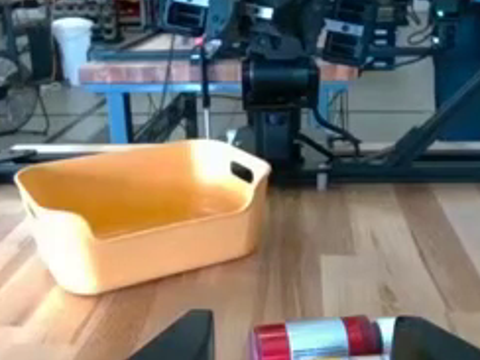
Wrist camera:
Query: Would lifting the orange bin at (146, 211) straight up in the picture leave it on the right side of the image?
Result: No.
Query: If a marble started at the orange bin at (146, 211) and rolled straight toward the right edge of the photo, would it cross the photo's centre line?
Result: Yes.
